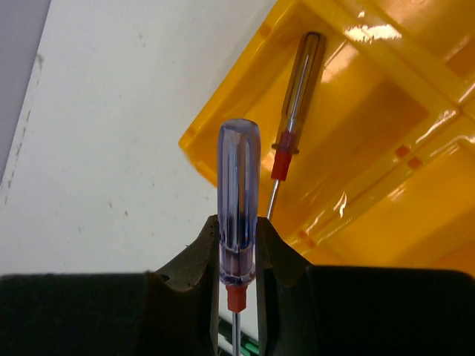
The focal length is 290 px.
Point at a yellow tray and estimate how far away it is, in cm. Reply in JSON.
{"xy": [378, 192], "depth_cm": 18.4}
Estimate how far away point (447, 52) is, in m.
0.207
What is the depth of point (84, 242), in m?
0.444
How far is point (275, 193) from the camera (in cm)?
26.6
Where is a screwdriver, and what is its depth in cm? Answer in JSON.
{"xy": [309, 58], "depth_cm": 22.4}
